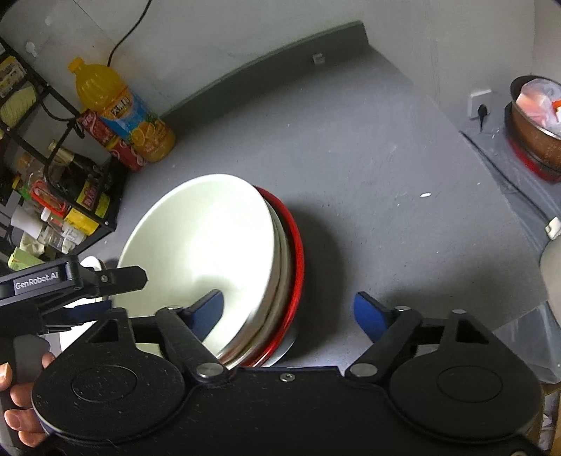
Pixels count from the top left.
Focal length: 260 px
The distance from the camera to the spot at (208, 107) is forty-five centimetres.
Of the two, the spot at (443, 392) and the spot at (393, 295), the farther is the spot at (393, 295).
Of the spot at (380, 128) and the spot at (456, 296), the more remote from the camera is the spot at (380, 128).
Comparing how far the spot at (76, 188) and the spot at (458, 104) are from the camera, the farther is the spot at (458, 104).
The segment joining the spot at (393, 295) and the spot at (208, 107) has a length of forty-six centimetres.
